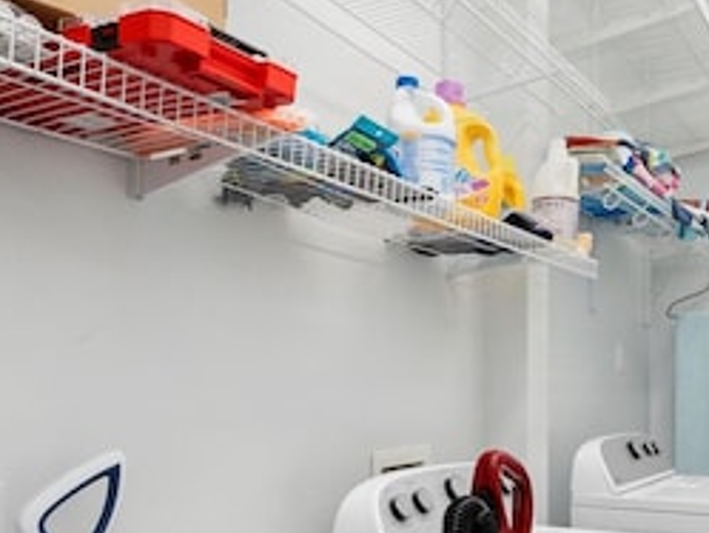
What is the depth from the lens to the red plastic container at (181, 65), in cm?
94.5
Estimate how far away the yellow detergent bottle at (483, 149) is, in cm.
191.8
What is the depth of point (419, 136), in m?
1.597
